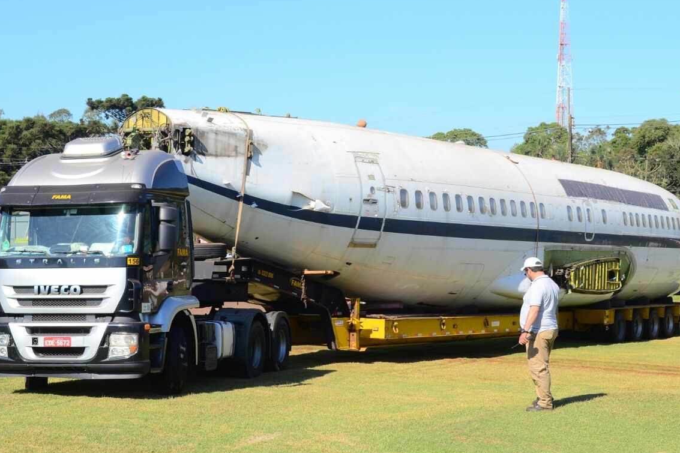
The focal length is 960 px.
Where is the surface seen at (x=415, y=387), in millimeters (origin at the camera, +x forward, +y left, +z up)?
(14960, -1173, -2504)

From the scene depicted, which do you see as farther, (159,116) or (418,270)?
(418,270)

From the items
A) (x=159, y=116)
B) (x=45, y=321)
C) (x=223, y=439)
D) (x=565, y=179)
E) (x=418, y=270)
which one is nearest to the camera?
(x=223, y=439)

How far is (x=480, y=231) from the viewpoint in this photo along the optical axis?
20092 millimetres

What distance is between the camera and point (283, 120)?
18088 mm

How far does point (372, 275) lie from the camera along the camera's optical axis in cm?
1852

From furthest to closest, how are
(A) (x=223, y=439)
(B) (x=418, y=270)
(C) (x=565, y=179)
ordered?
(C) (x=565, y=179), (B) (x=418, y=270), (A) (x=223, y=439)

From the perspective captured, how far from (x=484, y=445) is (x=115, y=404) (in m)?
5.02

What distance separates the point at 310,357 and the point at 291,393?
5.82 meters

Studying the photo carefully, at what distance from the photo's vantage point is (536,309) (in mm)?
12445

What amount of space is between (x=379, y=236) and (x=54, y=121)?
54.0m

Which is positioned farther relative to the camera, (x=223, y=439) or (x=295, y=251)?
(x=295, y=251)

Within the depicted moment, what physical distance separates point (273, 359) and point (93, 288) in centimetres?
492

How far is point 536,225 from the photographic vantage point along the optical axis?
71.8 ft

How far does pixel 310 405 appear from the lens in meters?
12.8

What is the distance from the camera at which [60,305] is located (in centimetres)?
1256

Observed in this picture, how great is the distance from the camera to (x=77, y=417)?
37.2 feet

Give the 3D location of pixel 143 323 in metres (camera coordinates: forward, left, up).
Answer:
(12.62, 2.58, -1.28)

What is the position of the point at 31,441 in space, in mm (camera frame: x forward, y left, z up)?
(9856, 3165, -2205)

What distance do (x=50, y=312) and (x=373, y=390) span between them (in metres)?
4.88

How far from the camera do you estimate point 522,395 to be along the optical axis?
14.1 m

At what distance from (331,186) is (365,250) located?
1.44 metres
